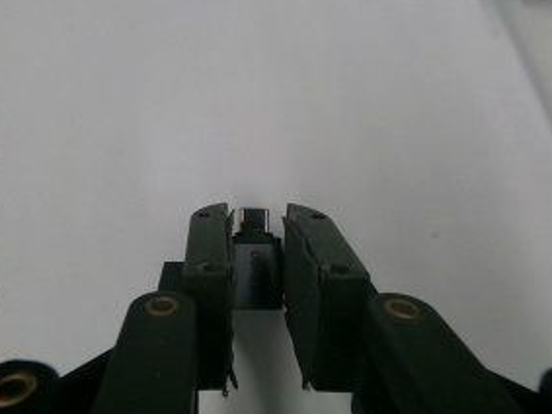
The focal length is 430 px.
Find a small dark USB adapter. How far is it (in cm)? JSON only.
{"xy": [256, 245], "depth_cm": 9.1}
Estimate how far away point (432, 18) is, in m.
0.142
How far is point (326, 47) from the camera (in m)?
0.141
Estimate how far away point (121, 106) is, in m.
0.141
